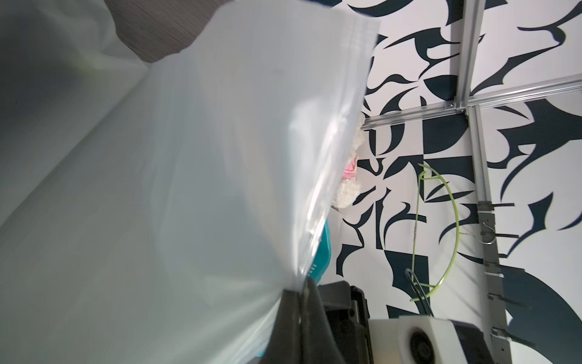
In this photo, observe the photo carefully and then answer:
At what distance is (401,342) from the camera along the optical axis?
141mm

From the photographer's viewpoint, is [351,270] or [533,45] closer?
[533,45]

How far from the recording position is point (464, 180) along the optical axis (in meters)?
0.640

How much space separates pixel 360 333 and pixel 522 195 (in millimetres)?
691

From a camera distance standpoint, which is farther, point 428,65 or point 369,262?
point 369,262

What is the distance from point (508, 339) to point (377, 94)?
0.719m

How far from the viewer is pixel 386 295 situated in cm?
68.0

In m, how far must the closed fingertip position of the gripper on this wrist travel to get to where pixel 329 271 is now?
0.725

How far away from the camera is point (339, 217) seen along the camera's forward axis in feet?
2.670

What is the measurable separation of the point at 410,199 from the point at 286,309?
75.0 centimetres

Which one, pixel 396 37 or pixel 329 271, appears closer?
pixel 396 37

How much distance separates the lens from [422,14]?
1.477 feet

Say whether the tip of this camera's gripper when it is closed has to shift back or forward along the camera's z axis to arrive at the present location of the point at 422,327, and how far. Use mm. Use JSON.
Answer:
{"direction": "forward", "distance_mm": 34}

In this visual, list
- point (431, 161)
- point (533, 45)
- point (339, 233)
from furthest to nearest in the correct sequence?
point (339, 233) > point (431, 161) > point (533, 45)

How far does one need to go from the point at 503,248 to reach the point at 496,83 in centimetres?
44.7

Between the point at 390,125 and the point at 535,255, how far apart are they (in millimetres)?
530

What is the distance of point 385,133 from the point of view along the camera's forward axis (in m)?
0.808

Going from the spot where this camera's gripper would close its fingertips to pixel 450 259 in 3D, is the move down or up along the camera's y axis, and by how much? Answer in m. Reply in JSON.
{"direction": "down", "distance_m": 0.189}

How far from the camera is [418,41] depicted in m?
0.513

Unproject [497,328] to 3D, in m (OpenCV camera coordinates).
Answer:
(0.515, 0.371, 0.521)

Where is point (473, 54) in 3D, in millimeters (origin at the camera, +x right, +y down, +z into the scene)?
(428, -272, 491)

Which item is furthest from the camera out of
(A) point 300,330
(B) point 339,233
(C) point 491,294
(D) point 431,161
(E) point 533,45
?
(B) point 339,233

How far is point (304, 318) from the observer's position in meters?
0.071

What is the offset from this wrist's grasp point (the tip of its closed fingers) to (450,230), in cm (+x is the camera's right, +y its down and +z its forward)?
(47.7, 11.0, 53.6)

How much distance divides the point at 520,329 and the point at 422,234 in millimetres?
282

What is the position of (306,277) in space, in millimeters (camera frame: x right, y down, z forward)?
(4, 42, 90)

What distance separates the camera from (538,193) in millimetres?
547
